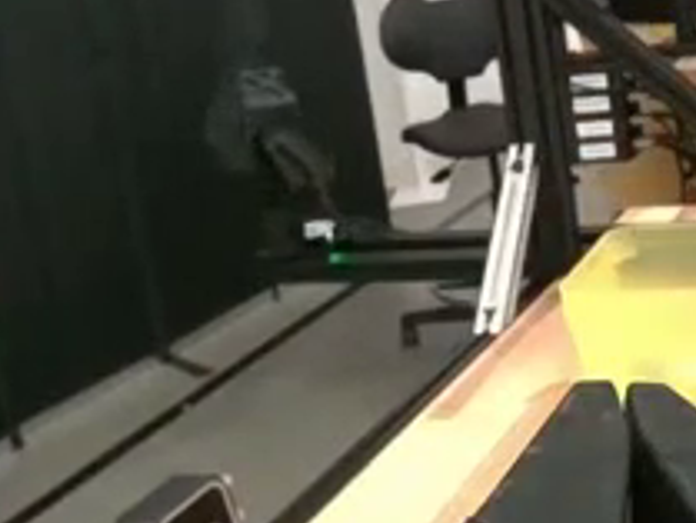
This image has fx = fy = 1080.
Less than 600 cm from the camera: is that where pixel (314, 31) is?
Yes.
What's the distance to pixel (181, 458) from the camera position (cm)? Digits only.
251.2
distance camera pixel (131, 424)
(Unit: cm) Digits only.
277.7
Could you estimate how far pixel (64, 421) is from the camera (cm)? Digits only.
287.0
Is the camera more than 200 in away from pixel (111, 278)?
No.
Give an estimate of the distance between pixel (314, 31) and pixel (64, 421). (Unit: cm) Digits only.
145.5
